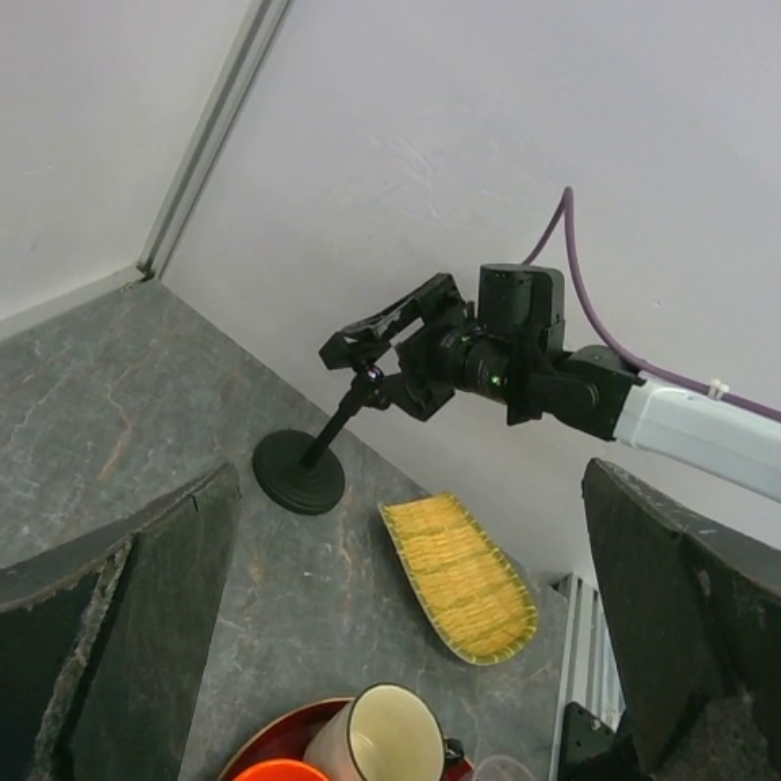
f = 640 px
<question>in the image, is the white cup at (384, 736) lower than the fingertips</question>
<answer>Yes.</answer>
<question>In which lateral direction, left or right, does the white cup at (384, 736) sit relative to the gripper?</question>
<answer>Left.</answer>
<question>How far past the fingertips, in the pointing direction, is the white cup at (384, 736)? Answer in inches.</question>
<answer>1.2 in.</answer>
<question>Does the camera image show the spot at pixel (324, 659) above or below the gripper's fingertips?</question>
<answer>Below.</answer>
